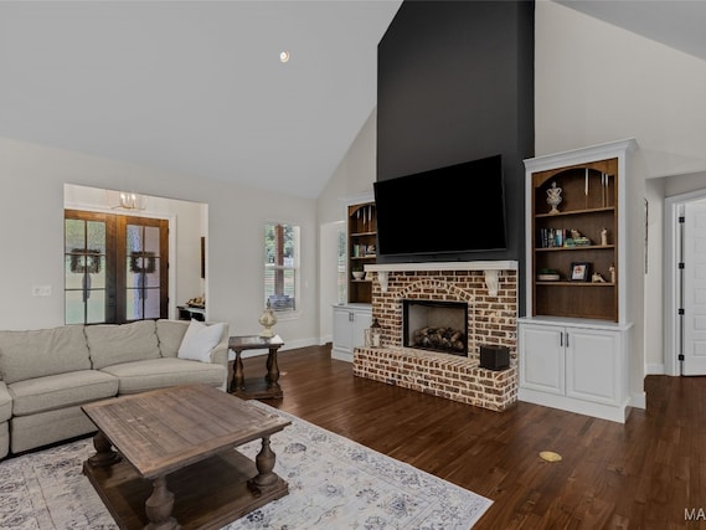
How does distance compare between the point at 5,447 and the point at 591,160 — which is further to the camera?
the point at 591,160

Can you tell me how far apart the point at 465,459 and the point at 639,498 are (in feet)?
3.35

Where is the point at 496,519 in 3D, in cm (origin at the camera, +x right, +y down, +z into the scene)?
(78, 137, 209)

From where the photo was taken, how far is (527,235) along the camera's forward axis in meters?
4.19

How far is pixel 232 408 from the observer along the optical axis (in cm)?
261

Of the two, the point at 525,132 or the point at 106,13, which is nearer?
the point at 106,13

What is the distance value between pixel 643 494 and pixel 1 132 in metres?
6.25

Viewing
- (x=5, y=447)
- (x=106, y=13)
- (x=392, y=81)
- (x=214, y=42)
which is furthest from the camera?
(x=392, y=81)

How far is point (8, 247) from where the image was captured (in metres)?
4.19

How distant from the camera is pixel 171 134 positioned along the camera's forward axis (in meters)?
4.97

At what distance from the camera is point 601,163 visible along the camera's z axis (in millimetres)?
3696

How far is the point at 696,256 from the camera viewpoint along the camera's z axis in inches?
191

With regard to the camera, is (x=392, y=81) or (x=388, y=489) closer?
(x=388, y=489)

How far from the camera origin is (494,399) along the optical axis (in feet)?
12.3

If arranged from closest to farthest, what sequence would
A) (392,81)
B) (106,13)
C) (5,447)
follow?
(5,447)
(106,13)
(392,81)

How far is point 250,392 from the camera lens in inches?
164

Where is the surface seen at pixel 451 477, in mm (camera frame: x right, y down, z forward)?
(638, 1376, 2523)

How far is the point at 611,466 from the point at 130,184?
5.72 m

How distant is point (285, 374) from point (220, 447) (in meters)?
3.06

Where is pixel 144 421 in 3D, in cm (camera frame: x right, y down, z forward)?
(-125, 94, 241)

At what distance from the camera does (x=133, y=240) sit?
6.44 metres

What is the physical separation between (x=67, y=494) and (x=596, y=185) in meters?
5.01

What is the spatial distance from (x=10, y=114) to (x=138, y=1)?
1774mm
